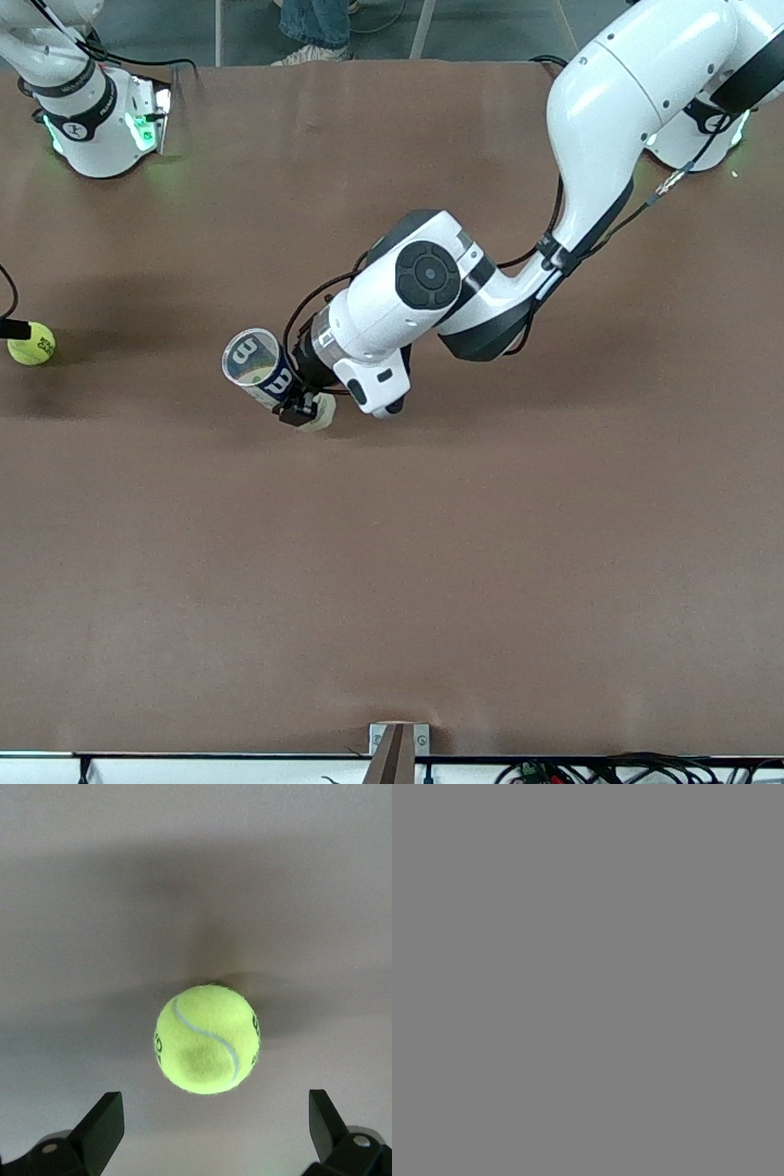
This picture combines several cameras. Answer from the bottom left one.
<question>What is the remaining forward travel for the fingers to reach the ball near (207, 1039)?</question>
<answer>1.5 centimetres.</answer>
